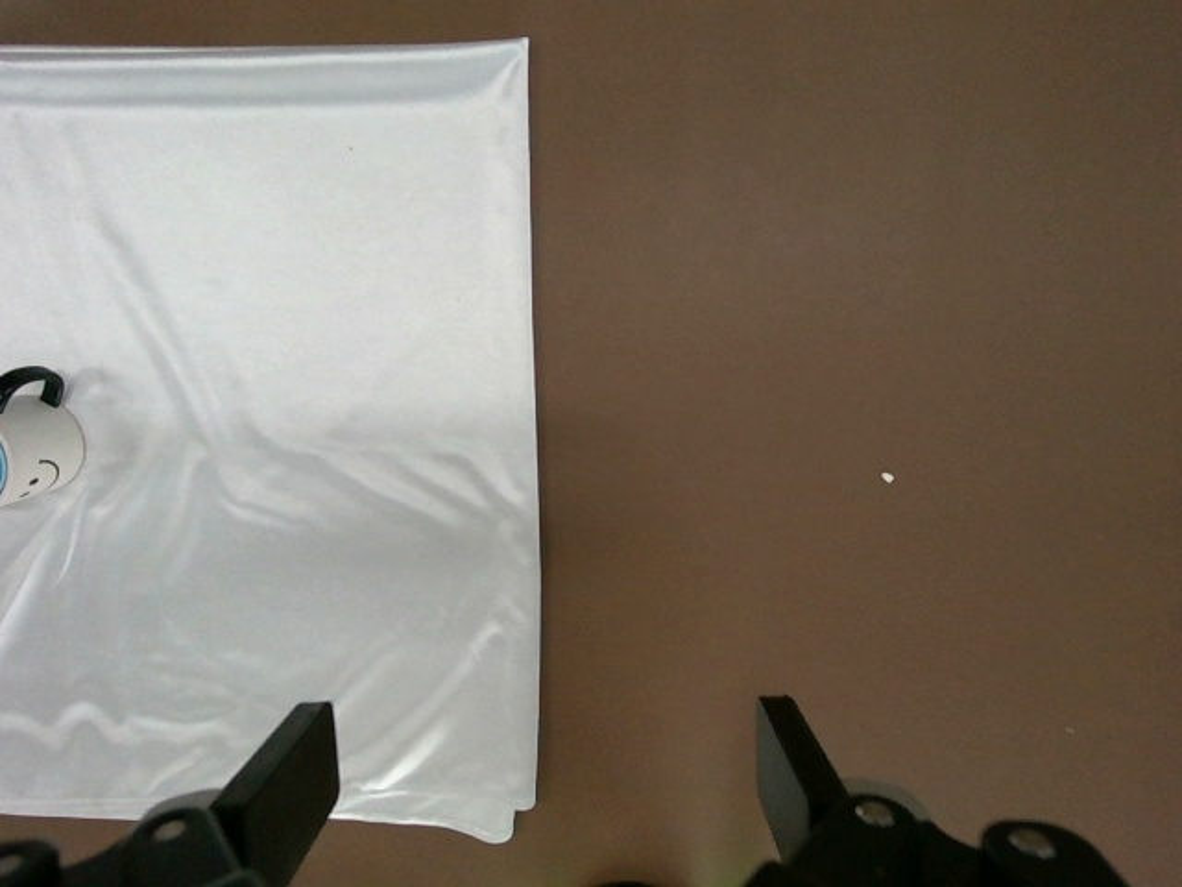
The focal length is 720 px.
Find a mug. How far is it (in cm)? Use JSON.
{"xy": [41, 444], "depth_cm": 60.7}
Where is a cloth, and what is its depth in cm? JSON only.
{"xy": [277, 370], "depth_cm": 62.3}
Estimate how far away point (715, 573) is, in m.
0.641
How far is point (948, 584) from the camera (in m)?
0.632
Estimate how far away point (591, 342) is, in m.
0.607
